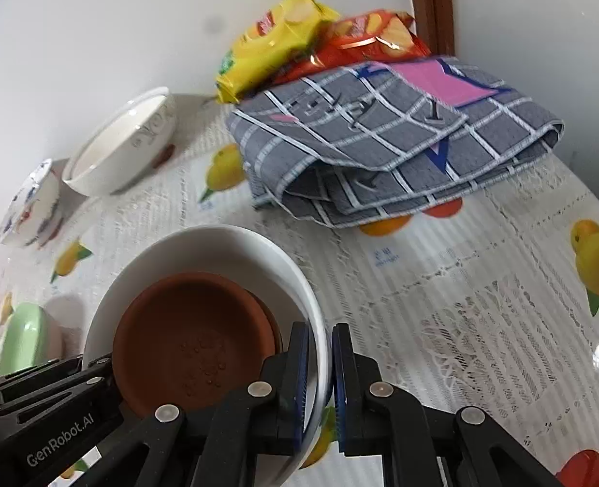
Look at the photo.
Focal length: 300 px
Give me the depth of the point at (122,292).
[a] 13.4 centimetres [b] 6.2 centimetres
a
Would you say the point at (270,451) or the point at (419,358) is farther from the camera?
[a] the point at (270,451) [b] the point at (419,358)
b
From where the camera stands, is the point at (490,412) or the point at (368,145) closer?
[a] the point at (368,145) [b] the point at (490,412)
b
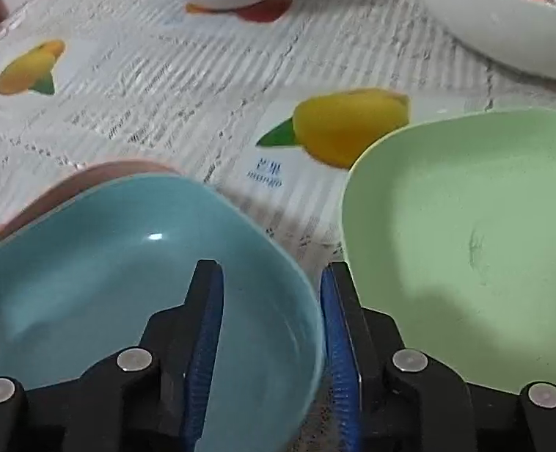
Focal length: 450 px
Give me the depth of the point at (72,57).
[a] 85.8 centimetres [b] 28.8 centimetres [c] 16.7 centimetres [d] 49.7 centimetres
b
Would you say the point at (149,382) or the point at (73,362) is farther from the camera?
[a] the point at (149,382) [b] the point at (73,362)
b
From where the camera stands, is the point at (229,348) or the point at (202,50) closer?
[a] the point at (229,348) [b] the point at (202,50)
a
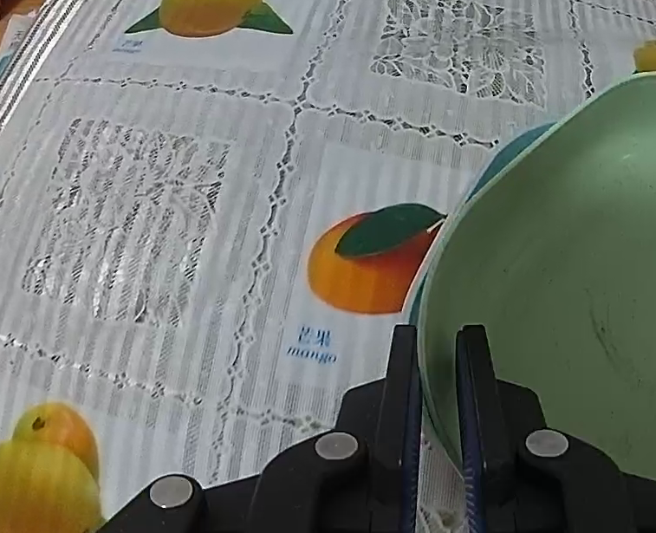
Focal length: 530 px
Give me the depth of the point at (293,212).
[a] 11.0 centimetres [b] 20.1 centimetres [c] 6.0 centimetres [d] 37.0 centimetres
b
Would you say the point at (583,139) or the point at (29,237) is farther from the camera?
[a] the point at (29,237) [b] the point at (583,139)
a
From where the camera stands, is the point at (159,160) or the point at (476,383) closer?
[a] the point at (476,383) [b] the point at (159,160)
a
